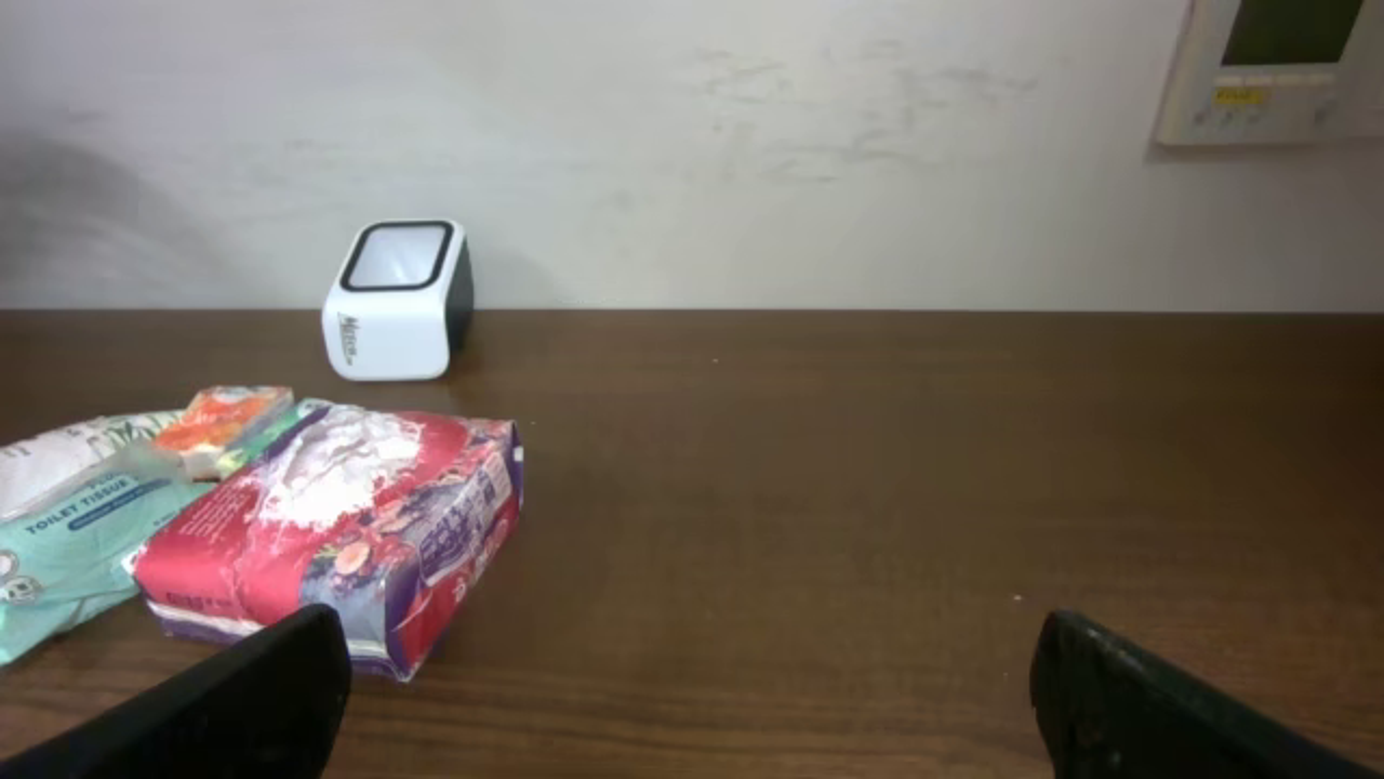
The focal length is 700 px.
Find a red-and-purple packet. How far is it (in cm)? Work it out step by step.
Pixel: (357, 522)
Edges: (197, 501), (492, 557)
Apparent size = √((492 − 197)² + (557 − 501)²) = 300 px
Actual size ≈ 13.0 cm
Distance from the camera = focal length × actual size ÷ apparent size = 700 × 13.0 ÷ 300 = 30.3 cm
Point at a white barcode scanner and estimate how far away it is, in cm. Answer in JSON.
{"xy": [401, 299], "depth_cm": 50.2}
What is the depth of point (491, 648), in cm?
30.7
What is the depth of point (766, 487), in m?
0.402
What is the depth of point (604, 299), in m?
0.638
